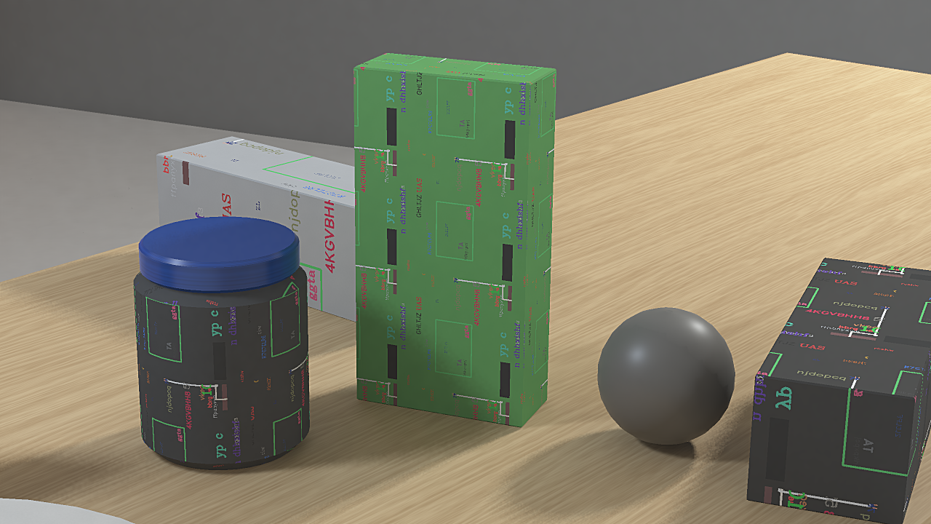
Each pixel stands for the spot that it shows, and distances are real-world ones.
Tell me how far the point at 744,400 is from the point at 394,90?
0.246 meters

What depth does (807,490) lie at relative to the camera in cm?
75.9

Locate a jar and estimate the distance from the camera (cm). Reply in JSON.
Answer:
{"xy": [222, 342], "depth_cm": 77.0}

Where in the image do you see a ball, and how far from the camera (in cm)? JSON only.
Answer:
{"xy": [666, 375], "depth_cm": 79.2}

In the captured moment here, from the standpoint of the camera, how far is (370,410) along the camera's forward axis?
86.5cm

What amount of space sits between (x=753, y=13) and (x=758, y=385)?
11.340ft

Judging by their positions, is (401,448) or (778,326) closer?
(401,448)

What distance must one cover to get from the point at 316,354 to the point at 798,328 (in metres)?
0.275

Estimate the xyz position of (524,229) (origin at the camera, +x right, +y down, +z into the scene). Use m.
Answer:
(0.028, -0.016, 0.813)

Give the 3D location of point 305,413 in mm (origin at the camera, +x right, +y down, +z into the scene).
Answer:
(-77, 73, 814)

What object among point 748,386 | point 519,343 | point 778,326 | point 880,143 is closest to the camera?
point 519,343

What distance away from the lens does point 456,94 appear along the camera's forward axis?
806 millimetres

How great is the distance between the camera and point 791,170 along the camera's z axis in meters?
1.320

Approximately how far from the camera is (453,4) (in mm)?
4446

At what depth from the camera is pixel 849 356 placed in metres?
0.775

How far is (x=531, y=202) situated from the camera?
814mm

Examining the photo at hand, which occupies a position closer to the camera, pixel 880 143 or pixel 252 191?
pixel 252 191

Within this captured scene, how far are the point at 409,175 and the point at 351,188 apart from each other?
6.94 inches

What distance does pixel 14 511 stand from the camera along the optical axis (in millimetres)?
722
